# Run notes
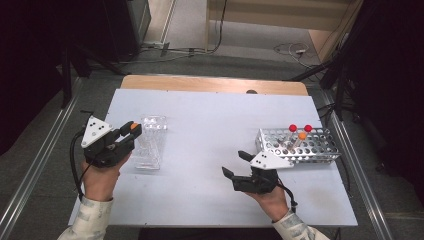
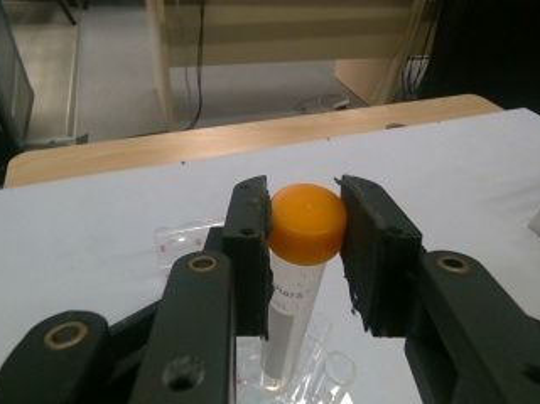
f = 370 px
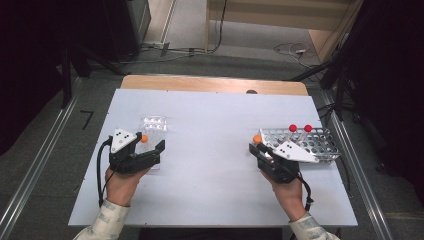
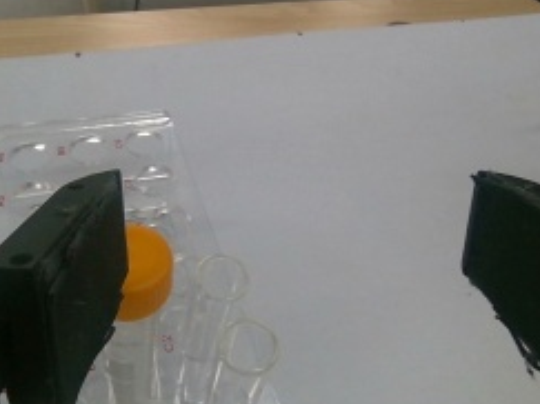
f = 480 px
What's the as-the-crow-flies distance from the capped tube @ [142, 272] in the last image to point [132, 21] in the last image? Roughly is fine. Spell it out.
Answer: Forty-one centimetres.
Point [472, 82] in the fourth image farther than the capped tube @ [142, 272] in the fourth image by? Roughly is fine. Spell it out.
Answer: Thirty-three centimetres.
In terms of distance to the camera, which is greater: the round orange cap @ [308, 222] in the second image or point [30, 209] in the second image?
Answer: Point [30, 209] in the second image.
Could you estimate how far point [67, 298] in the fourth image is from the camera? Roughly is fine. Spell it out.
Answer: Seven centimetres.
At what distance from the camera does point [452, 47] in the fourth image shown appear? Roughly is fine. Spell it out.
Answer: Forty-eight centimetres.
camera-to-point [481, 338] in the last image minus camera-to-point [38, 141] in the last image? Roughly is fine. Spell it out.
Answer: Five centimetres.
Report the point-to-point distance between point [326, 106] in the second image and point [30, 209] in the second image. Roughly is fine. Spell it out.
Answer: One hundred eighty-five centimetres.
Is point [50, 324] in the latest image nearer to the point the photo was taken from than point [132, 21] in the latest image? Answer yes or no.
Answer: Yes.
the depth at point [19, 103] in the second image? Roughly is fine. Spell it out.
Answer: One hundred forty-eight centimetres.
